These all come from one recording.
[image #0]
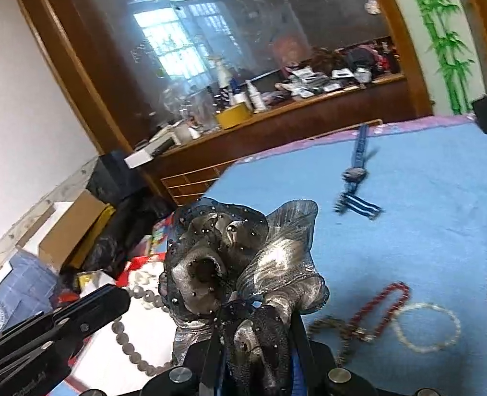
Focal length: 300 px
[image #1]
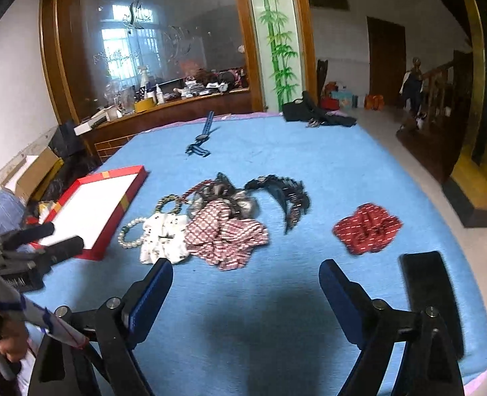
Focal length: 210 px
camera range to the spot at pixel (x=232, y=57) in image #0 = 102cm.
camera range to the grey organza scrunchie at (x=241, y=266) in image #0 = 11cm.
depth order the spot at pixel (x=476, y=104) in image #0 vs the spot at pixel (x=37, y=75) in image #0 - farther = The spot at pixel (x=37, y=75) in image #0.
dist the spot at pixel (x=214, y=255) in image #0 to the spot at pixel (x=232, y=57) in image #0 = 106cm.
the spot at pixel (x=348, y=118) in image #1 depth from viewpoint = 57cm.
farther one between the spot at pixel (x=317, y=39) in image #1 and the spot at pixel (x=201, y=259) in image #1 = The spot at pixel (x=317, y=39) in image #1.
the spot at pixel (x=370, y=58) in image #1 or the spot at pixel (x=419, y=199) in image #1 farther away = The spot at pixel (x=370, y=58) in image #1.
